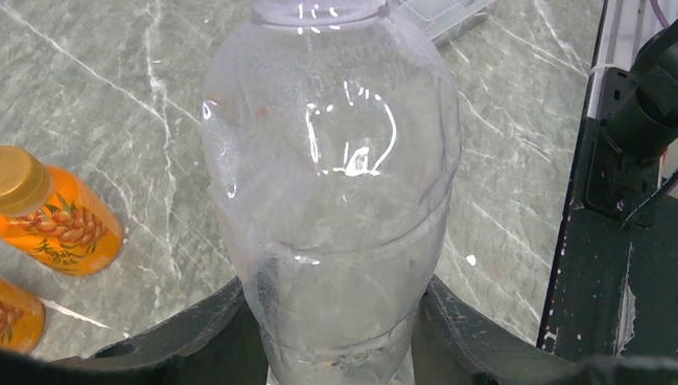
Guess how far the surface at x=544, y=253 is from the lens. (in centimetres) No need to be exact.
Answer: 41 cm, roughly.
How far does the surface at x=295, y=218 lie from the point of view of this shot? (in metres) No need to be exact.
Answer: Around 0.08 m.
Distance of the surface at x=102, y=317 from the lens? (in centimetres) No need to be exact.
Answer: 37 cm or so.
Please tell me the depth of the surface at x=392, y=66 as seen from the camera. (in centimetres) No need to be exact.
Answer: Close to 8 cm.
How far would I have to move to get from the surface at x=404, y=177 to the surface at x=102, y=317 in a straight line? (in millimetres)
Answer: Just about 362 mm.
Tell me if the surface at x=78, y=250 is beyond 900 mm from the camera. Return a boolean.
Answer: False
